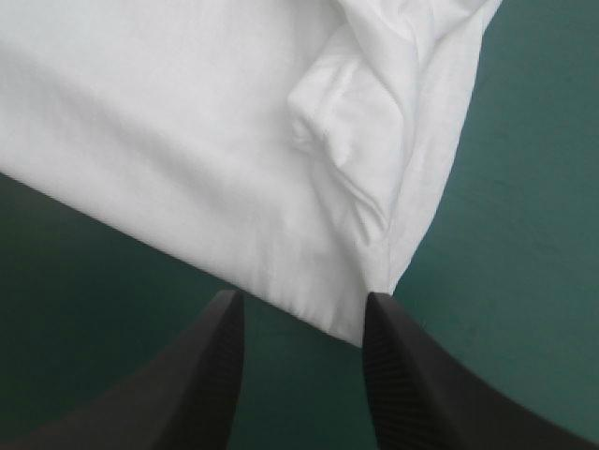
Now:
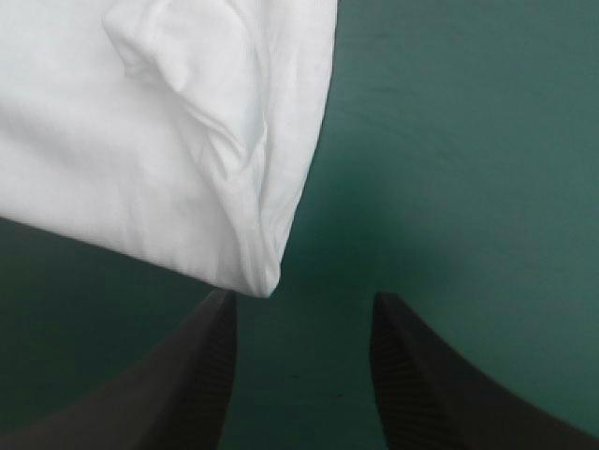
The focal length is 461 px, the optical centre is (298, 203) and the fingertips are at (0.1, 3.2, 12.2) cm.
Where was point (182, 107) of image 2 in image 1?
[336, 178]
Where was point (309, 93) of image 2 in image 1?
[433, 177]
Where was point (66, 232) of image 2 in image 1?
[200, 265]
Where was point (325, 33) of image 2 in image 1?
[455, 128]
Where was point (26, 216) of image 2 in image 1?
[166, 244]
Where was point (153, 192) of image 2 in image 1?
[288, 243]
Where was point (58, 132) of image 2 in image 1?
[215, 179]
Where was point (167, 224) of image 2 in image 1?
[292, 272]
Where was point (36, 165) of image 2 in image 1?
[186, 203]
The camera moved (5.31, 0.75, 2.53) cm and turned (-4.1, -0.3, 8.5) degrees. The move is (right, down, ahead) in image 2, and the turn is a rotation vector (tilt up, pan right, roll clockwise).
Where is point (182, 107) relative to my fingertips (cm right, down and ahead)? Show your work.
Match in image 1: (336, 178)
Lens distortion: small
Without the rotation = (336, 178) rotated by (4.1, 0.3, -8.5) degrees = (332, 139)
Shift in x = 332 − 182 = 150 px
Pixels from centre = 332 − 298 = 34 px
Depth = (focal length × move right − pixels from centre × move ahead) / shift = (461 × 5.31 − 34 × 2.53) / 150 = (2447.91 − 86.02) / 150 = 2361.89 / 150 = 15.7 cm
Right of the camera = (x − centre x) × depth / focal length = (182 − 298) × 15.7 / 461 = -4.0 cm
Down from the camera = (y − centre y) × depth / focal length = (107 − 203) × 15.7 / 461 = -3.3 cm
From the fingertips = (right, down, depth) − fingertips = (-4.0, -3.3, 15.7) − (0.1, 3.2, 12.2) = (-4.1, -6.5, 3.5) cm
Is that point where the fingertips would close? no
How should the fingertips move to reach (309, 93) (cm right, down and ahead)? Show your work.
Match in image 1: (433, 177)
Lens distortion: small
Without the rotation = (433, 177) rotated by (4.1, 0.3, -8.5) degrees = (429, 124)
Shift in x = 429 − 309 = 120 px
Pixels from centre = 429 − 298 = 131 px
Depth = (focal length × move right − pixels from centre × move ahead) / shift = (461 × 5.31 − 131 × 2.53) / 120 = (2447.91 − 331.43) / 120 = 2116.48 / 120 = 17.6 cm
Right of the camera = (x − centre x) × depth / focal length = (309 − 298) × 17.6 / 461 = 0.4 cm
Down from the camera = (y − centre y) × depth / focal length = (93 − 203) × 17.6 / 461 = -4.2 cm
From the fingertips = (right, down, depth) − fingertips = (0.4, -4.2, 17.6) − (0.1, 3.2, 12.2) = (0.3, -7.4, 5.4) cm
Is that point where the fingertips would close? no
